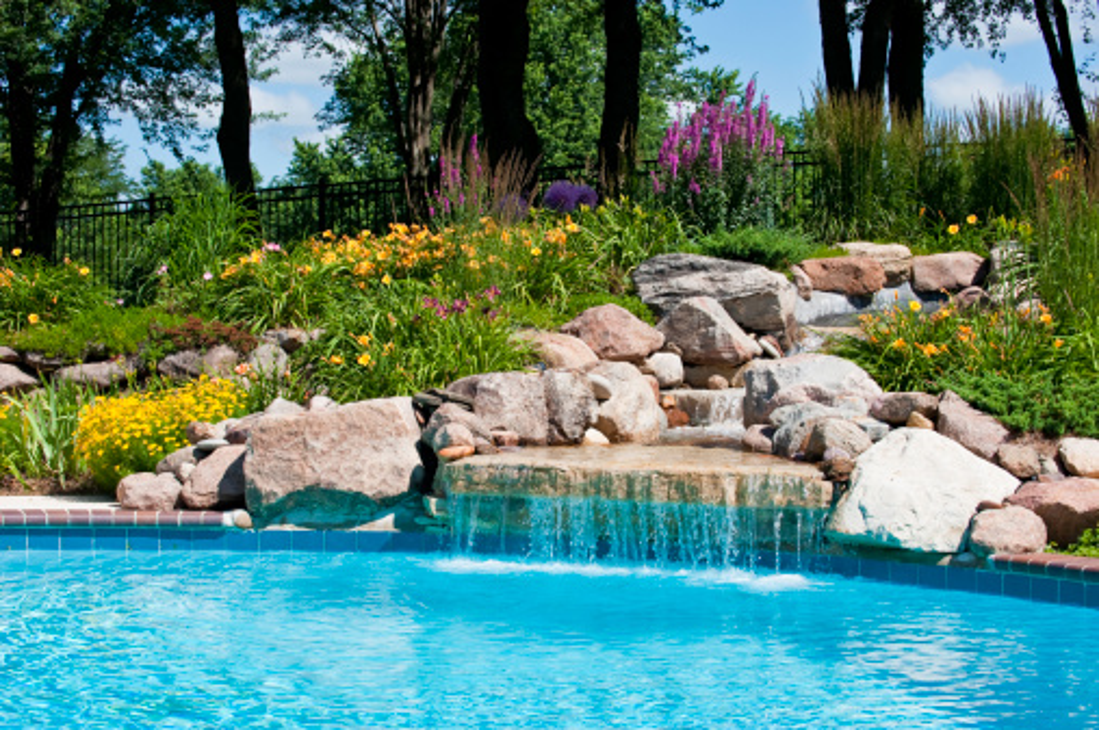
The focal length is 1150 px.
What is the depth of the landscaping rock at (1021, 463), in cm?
625.4
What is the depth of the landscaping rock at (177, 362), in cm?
932.0
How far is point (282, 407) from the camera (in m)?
7.852
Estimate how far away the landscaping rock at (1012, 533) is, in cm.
566.4
